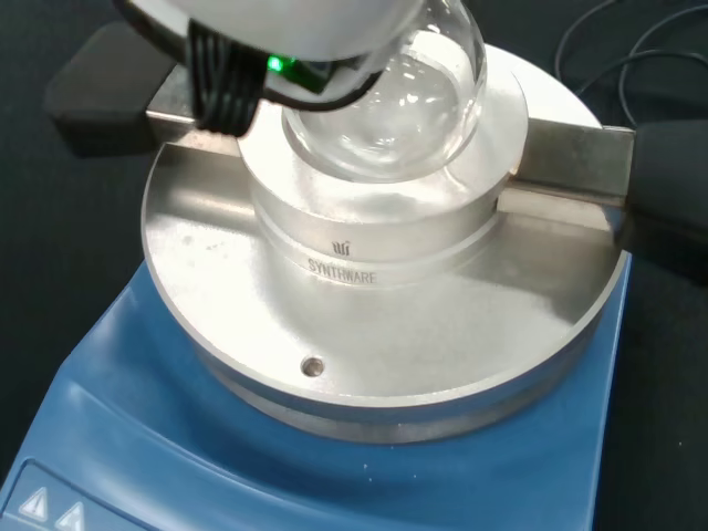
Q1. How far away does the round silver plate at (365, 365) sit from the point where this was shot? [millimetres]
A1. 169 mm

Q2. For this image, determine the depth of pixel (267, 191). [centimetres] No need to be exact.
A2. 17 cm

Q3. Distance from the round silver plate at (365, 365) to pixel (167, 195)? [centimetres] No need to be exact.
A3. 8 cm

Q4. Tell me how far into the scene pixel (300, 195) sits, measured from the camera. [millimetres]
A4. 168 mm

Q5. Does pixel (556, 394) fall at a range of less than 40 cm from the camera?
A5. yes

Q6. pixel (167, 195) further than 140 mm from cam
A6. yes

